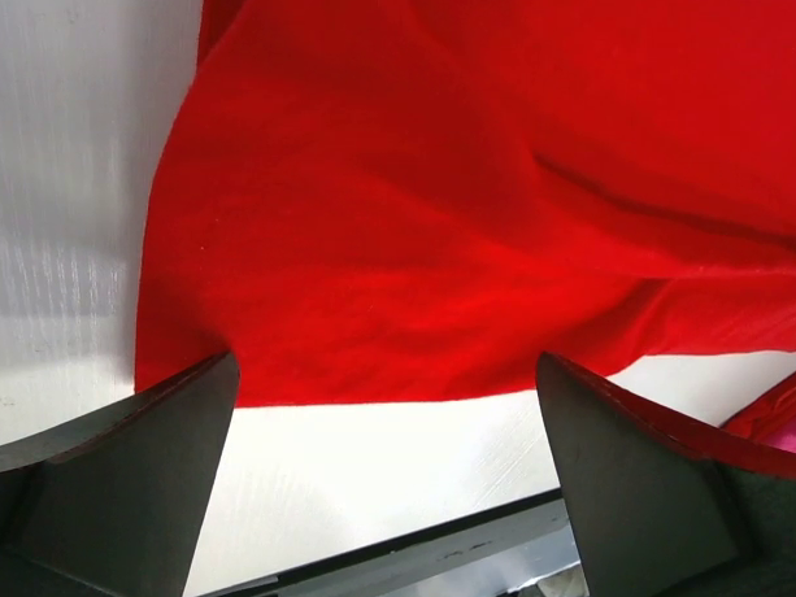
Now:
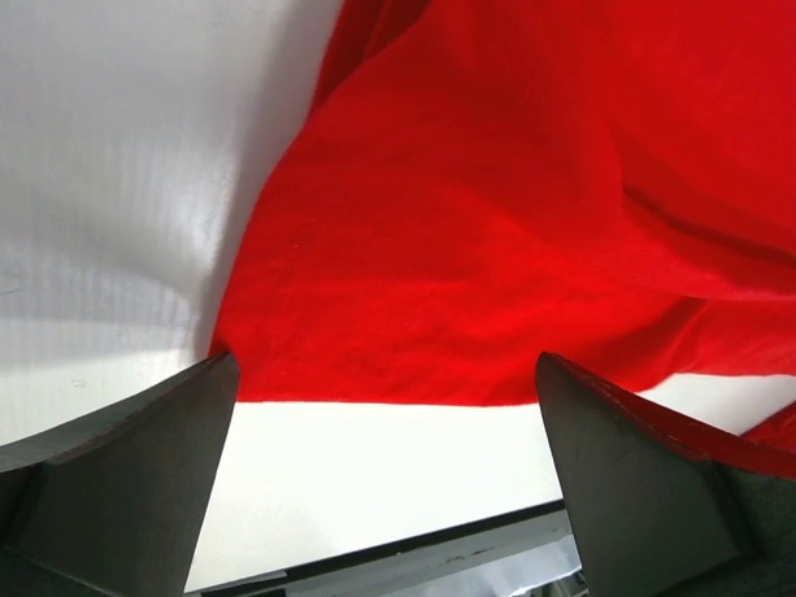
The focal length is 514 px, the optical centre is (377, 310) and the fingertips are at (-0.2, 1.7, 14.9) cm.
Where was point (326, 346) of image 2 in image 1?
[260, 347]
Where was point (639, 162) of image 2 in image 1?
[565, 140]
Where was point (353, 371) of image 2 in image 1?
[295, 373]
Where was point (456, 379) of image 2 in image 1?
[409, 375]
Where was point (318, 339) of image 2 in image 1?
[249, 340]
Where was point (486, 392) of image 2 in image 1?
[443, 386]
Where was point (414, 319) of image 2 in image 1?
[352, 317]
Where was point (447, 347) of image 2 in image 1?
[393, 343]
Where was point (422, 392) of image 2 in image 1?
[374, 390]
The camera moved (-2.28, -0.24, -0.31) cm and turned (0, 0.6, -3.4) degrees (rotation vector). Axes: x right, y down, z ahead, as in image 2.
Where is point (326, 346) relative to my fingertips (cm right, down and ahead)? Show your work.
Match in image 1: (260, 347)
Lens distortion: small
With the camera's turn undone = (260, 347) rotated by (0, -0.6, 3.4) degrees = (252, 340)
Parallax in x = 252 - 326 = -74 px
Pixels from centre = 252 - 377 = -125 px
Depth = (focal length * move right - pixels from centre * move ahead) / parallax = (514 * (-2.28) - (-125) * (-0.31)) / (-74) = (-1171.92 - 38.75) / (-74) = -1210.67 / (-74) = 16.4 cm
Right of the camera = (x - centre x) * depth / focal length = (326 - 377) * 16.4 / 514 = -1.6 cm
Down from the camera = (y - centre y) * depth / focal length = (346 - 310) * 16.4 / 514 = 1.1 cm
From the fingertips = (right, down, depth) - fingertips = (-1.6, 1.1, 16.4) - (-0.2, 1.7, 14.9) = (-1.4, -0.6, 1.5) cm
Between the fingers? maybe
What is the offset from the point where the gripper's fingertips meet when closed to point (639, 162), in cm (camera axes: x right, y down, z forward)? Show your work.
Match in image 1: (565, 140)
Lens distortion: small
With the camera's turn undone = (565, 140) rotated by (0, -0.6, 3.4) degrees = (569, 152)
Parallax in x = 569 - 639 = -70 px
Pixels from centre = 569 - 377 = 192 px
Depth = (focal length * move right - pixels from centre * move ahead) / parallax = (514 * (-2.28) - 192 * (-0.31)) / (-70) = (-1171.92 - (-59.52)) / (-70) = -1112.4 / (-70) = 15.9 cm
Right of the camera ~ 8.3 cm
Down from the camera ~ -4.7 cm
From the fingertips = (right, down, depth) - fingertips = (8.3, -4.7, 15.9) - (-0.2, 1.7, 14.9) = (8.5, -6.4, 1.0) cm
Between the fingers? no
